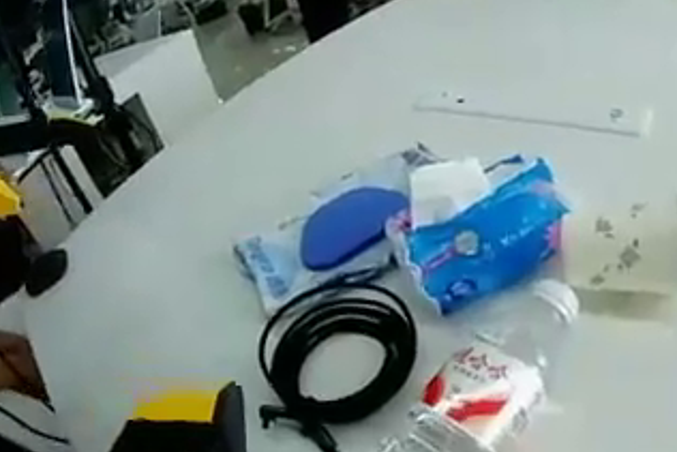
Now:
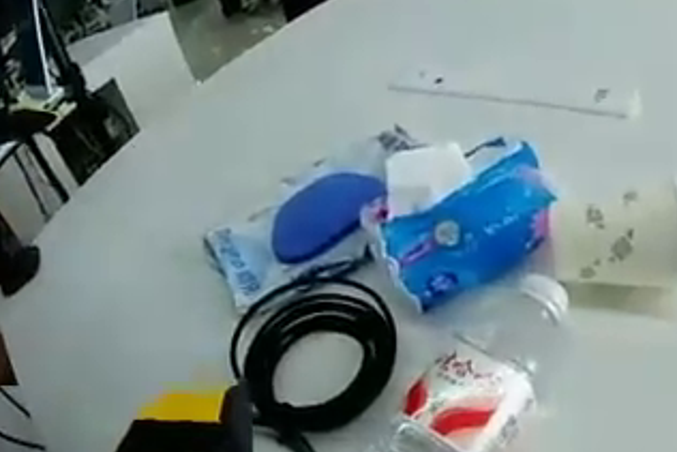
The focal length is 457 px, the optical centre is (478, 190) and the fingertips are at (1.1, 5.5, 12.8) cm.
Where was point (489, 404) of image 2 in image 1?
[501, 395]
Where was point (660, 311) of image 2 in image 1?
[666, 316]
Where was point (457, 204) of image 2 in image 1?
[476, 216]
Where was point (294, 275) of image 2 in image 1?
[321, 280]
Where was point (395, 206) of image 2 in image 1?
[418, 217]
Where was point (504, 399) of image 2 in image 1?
[515, 391]
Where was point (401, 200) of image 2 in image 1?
[424, 211]
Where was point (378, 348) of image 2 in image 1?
[399, 349]
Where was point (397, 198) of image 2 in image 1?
[420, 210]
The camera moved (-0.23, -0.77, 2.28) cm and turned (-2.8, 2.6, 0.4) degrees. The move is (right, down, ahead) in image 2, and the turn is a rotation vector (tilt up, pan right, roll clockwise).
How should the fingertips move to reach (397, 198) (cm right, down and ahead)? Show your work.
Match in image 1: (420, 210)
Lens distortion: too large to triangulate
Depth ≈ 29.3 cm
Right of the camera = (x - centre x) * depth / focal length = (397 - 478) * 29.3 / 457 = -5.2 cm
Down from the camera = (y - centre y) * depth / focal length = (198 - 190) * 29.3 / 457 = 0.5 cm
From the fingertips = (right, down, depth) - fingertips = (-5.2, 0.5, 29.3) - (1.1, 5.5, 12.8) = (-6.3, -5.0, 16.5) cm
If I closed now, would that point be between the fingertips? no
